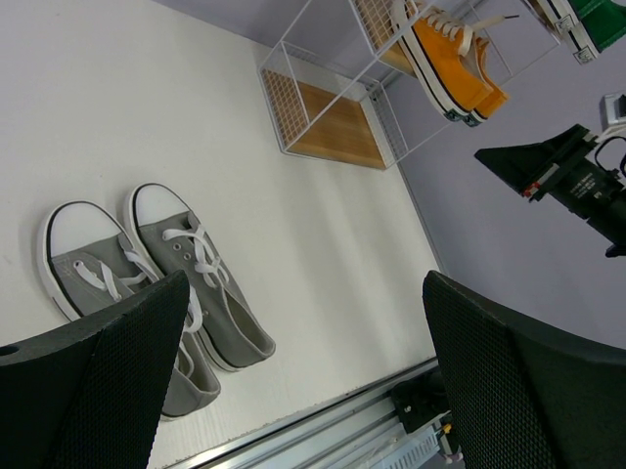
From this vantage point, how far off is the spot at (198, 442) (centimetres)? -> approx. 40.5cm
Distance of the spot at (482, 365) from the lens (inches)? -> approx. 3.9in
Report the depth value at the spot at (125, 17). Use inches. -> approx. 23.4in
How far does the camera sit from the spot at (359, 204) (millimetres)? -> approx. 779mm
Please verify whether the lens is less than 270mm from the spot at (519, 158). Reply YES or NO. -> NO
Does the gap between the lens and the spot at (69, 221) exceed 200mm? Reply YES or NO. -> YES
